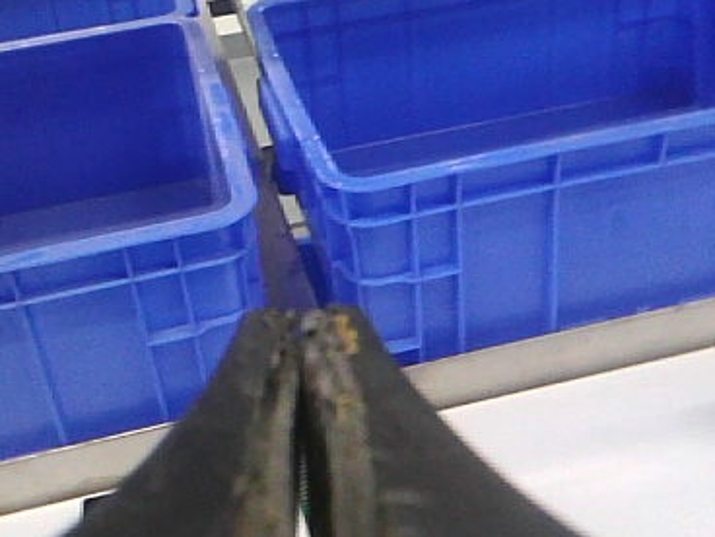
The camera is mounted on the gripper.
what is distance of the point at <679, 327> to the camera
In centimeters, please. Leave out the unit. 68
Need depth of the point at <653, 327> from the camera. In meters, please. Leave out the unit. 0.68
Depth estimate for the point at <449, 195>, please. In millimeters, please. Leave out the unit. 585
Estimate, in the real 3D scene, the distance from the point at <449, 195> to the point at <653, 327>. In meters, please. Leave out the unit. 0.19
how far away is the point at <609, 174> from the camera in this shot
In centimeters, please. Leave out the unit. 60
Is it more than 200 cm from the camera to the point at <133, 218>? no
